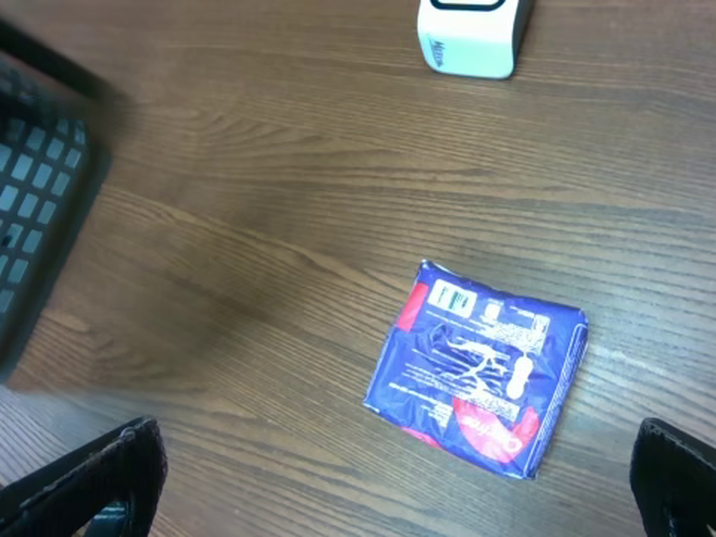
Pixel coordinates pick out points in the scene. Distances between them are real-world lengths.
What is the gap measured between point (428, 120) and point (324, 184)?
12.3 cm

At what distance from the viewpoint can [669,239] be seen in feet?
1.154

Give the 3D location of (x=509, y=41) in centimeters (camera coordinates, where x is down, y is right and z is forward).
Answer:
(-19.4, 13.0, 40.1)

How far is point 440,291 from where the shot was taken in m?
0.355

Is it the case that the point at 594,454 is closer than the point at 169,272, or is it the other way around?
the point at 594,454

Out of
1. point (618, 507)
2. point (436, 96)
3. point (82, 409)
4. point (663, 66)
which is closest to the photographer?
point (618, 507)

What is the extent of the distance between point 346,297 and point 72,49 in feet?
2.067

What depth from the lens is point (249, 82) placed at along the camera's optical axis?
0.584 meters

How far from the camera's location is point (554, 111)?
1.368 ft

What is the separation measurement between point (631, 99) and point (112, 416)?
23.33 inches

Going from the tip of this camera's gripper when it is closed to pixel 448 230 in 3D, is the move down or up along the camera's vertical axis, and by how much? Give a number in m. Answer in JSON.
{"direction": "up", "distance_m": 0.068}

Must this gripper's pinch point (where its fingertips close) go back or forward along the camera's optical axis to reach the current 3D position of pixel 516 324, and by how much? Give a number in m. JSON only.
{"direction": "forward", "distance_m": 0.232}

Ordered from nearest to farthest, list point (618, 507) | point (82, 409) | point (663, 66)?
point (618, 507) < point (663, 66) < point (82, 409)

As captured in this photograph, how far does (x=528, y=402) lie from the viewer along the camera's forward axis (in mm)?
310

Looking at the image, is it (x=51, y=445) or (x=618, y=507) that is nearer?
(x=618, y=507)

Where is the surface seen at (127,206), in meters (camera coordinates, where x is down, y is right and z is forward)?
(-0.076, -0.279, 0.610)

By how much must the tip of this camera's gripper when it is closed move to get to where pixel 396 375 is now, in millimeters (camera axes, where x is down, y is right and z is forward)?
(43, 21, 258)

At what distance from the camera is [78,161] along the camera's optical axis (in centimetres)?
59.8

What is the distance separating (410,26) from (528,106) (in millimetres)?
168

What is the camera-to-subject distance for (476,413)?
32.2 cm

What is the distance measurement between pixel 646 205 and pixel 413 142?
0.215 metres

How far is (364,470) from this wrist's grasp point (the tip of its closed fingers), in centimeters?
33.6

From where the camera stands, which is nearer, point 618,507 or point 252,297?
point 618,507

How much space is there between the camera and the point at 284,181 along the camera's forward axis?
20.51 inches

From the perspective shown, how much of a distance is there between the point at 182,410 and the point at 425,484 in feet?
0.842

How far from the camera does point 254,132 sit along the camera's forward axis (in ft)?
1.831

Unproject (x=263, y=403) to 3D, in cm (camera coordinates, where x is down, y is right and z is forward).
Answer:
(12.6, -8.7, 46.0)
